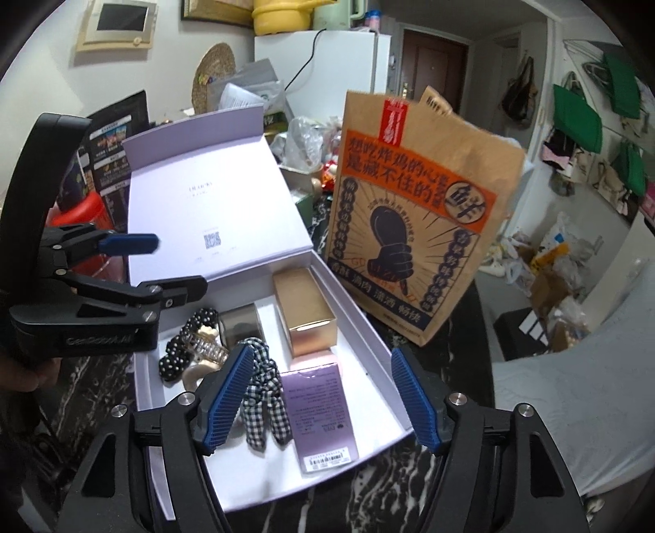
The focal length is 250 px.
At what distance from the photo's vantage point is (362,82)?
687 millimetres

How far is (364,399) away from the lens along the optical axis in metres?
0.22

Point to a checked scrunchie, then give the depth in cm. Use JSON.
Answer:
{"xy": [264, 394], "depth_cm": 18.4}

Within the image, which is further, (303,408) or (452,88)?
(452,88)

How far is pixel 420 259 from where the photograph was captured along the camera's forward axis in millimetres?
216

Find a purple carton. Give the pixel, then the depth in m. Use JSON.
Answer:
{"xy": [321, 406], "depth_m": 0.188}

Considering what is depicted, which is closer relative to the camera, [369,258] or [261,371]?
[261,371]

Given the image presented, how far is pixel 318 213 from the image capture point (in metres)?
0.46

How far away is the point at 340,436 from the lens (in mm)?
178

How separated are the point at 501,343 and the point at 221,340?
52.84 inches

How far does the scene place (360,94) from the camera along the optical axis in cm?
16.2

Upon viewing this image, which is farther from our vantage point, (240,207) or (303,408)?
(240,207)

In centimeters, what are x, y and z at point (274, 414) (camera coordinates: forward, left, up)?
(18.0, 3.9, -10.8)

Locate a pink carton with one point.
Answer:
(313, 361)

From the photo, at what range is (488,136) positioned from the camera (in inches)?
4.74

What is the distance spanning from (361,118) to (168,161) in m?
0.29

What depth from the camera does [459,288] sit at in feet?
0.66

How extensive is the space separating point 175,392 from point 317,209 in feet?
1.26

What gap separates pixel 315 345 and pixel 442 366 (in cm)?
14.9

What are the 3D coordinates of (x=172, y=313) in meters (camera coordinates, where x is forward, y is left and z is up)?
(0.254, 0.173, -0.039)
